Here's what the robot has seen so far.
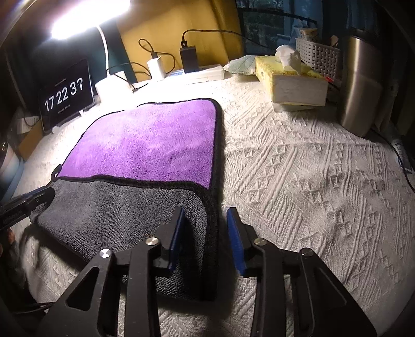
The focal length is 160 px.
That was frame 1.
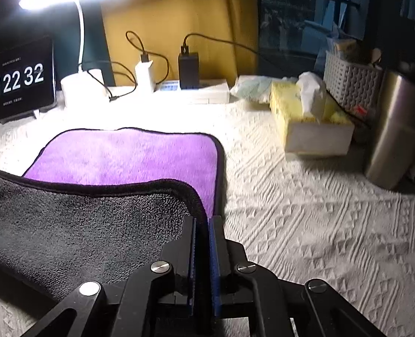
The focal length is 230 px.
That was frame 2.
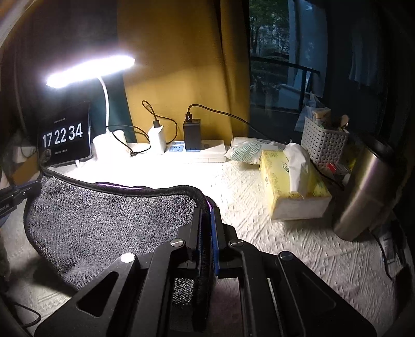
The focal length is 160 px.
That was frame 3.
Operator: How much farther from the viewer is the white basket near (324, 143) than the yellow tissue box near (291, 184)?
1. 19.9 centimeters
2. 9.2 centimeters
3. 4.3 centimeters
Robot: 2
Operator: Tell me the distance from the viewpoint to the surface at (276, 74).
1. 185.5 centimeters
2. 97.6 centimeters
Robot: 1
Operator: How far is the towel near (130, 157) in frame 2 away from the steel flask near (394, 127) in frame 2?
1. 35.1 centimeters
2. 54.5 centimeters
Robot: 1
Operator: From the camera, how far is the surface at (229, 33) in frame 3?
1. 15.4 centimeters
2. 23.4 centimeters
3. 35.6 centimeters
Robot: 2
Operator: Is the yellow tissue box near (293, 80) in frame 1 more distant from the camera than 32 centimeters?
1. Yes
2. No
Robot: 2
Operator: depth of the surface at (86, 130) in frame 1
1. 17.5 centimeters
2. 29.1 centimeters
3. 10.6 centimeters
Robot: 2
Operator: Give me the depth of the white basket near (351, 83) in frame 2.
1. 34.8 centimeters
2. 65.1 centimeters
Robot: 1
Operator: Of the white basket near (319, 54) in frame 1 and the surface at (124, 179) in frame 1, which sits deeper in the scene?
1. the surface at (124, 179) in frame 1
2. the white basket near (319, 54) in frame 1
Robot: 2
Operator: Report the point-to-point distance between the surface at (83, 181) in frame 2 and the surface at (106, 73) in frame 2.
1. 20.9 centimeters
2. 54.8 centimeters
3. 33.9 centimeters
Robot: 3
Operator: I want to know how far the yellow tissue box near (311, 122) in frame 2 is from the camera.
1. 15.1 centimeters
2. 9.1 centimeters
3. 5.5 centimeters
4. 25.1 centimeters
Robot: 4
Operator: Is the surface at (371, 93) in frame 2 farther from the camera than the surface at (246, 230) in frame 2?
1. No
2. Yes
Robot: 2
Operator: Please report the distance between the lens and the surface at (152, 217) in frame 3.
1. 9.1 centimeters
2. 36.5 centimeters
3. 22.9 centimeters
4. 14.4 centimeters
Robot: 4
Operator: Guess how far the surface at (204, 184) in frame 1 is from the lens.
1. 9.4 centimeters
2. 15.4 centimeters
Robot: 2
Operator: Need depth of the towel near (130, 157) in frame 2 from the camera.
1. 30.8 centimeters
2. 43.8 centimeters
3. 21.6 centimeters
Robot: 1
